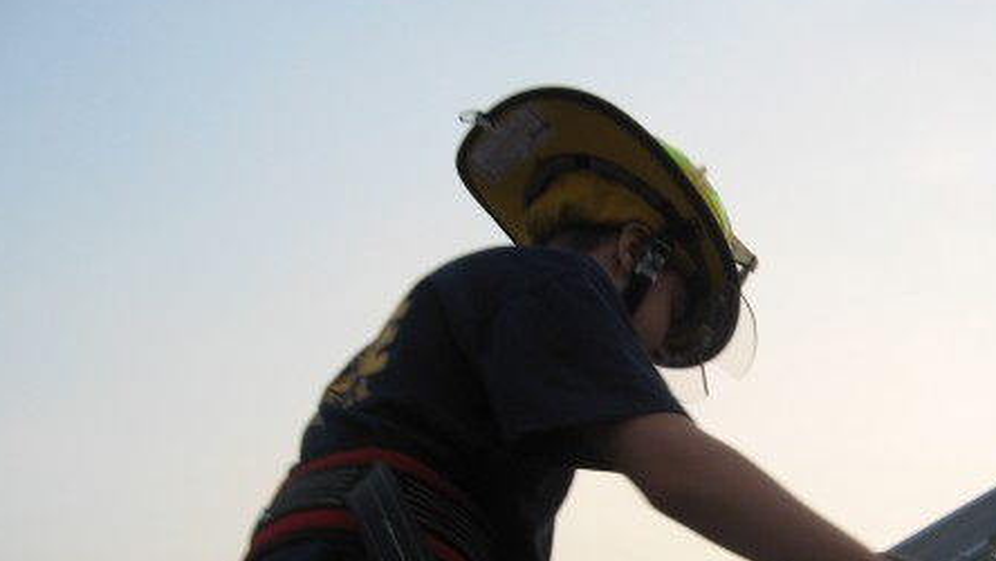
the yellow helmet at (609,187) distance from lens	6.5 feet.
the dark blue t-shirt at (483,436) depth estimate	5.5 feet.
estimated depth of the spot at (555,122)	6.7 feet.
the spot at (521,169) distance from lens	7.0 feet.
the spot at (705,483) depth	5.1 feet.
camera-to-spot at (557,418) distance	5.1 feet.
